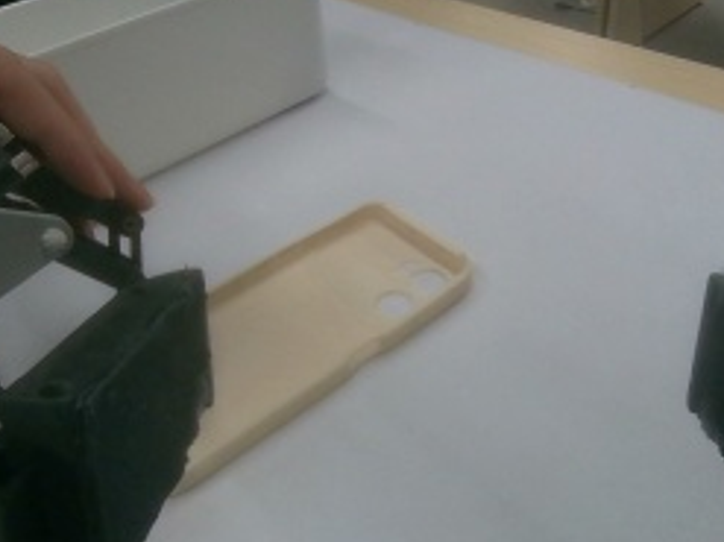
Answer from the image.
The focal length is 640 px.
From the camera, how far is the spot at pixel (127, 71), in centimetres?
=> Maybe 35.6 cm.
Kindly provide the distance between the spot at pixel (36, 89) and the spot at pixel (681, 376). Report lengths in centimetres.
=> Best guess: 24.8 cm.
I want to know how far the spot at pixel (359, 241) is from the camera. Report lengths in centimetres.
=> 33.4 cm, roughly.
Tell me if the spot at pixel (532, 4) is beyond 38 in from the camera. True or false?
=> True
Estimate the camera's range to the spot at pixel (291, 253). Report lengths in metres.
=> 0.329 m.
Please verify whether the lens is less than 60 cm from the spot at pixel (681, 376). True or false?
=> True
